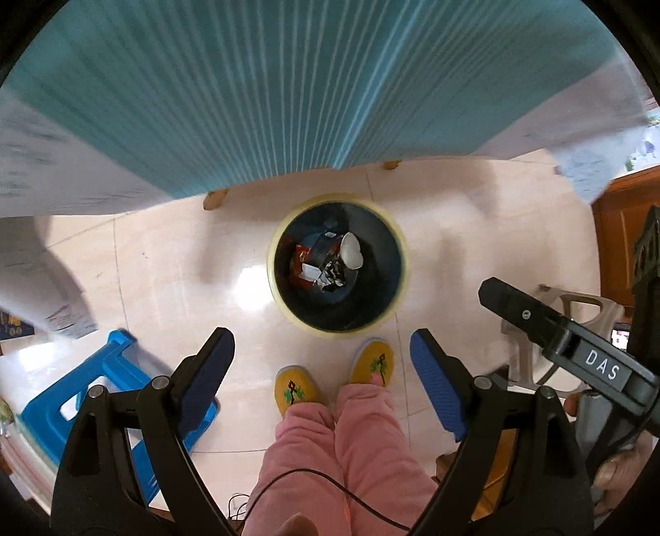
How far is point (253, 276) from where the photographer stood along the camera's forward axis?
64.5 centimetres

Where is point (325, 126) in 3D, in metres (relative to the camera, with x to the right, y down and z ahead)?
(0.000, -0.073, 0.126)

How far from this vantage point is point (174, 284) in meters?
0.61

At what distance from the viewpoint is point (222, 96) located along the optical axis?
7.9 centimetres

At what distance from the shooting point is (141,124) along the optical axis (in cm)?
7.4

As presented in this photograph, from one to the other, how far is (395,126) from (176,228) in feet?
2.16

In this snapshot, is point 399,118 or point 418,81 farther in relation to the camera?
point 399,118

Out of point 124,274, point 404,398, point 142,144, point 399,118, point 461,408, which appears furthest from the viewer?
point 404,398

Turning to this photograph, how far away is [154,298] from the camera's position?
23.54 inches

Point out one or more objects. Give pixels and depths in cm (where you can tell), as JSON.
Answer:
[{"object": "red wrapper", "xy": [297, 268]}, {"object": "yellow embroidered slippers", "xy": [373, 363], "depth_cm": 60.9}, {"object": "blue plastic stool", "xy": [77, 371]}, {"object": "tabletop", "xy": [256, 91], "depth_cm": 8.2}]

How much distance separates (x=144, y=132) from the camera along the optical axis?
80 mm

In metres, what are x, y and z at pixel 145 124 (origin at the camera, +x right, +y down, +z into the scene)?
(-0.075, -0.056, 0.075)

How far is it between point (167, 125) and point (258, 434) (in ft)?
2.67

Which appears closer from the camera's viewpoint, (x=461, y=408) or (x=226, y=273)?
(x=461, y=408)

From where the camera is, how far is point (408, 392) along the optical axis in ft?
2.27

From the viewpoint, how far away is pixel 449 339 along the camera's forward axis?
707 mm

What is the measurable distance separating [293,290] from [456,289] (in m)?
0.50

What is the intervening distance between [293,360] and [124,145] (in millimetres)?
659
